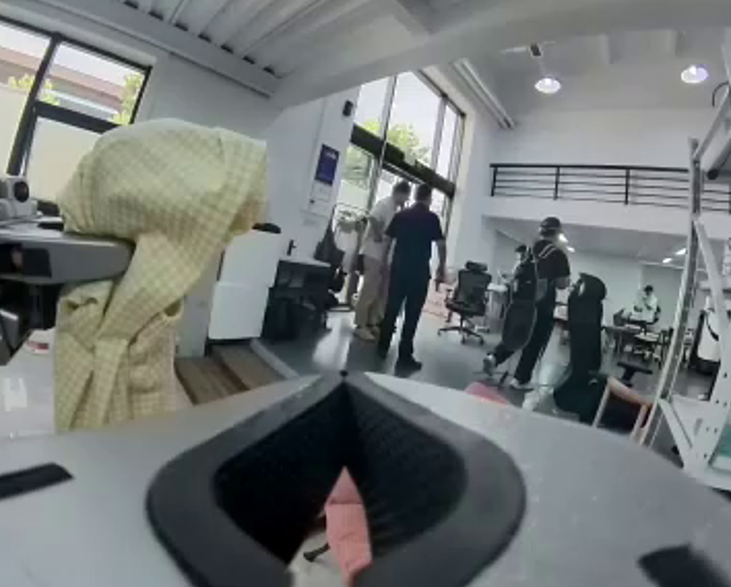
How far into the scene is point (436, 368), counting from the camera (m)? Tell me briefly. Somewhere near 3.21 m.
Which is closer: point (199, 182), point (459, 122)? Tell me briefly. The nearer one is point (199, 182).
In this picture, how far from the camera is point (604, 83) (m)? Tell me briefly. Roughly 5.05 m.
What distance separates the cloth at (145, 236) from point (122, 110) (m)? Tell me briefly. roughly 3.28 m
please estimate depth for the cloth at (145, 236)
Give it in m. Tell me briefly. The camera is 0.17 m from the cloth at (145, 236).
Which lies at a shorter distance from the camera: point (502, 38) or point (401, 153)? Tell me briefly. The closer one is point (502, 38).
